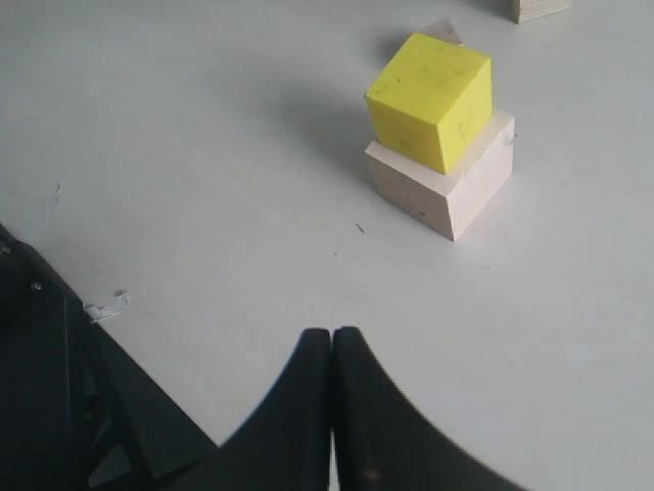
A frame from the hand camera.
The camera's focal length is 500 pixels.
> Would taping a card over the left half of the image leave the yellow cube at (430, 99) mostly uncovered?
yes
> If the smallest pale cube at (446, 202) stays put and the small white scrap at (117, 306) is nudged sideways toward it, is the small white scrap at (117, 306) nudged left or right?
right
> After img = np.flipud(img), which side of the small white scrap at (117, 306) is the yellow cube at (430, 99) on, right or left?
right
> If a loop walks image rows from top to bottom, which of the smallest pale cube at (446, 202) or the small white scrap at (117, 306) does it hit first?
the smallest pale cube
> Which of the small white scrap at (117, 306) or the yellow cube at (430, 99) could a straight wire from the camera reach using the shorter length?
the yellow cube
